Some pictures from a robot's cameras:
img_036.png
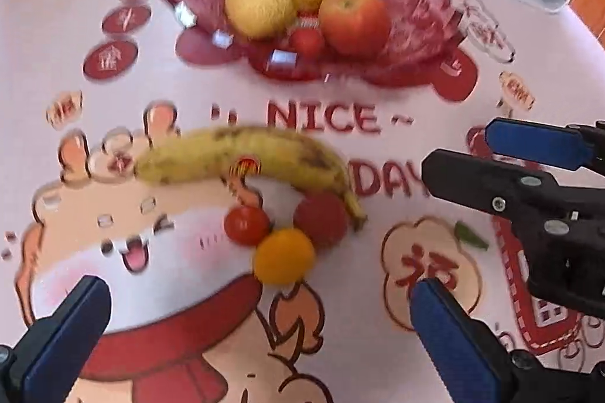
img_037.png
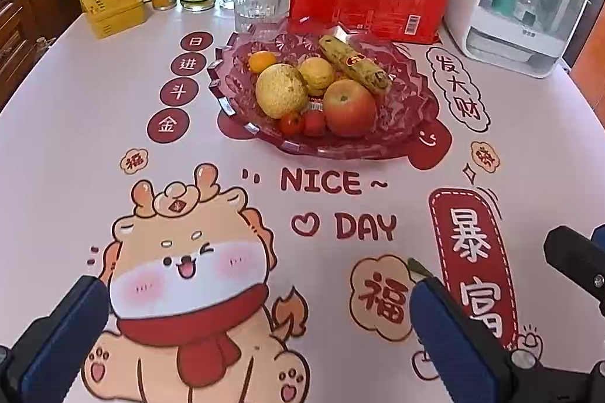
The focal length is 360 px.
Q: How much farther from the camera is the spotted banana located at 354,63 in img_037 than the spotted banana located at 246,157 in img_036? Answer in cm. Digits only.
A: 19.1
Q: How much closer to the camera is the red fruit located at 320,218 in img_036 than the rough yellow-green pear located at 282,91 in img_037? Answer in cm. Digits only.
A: 19.4
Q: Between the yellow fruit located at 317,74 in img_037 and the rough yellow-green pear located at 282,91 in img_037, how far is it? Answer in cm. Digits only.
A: 7.0
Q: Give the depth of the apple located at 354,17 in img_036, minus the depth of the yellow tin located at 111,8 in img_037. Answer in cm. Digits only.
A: -29.3
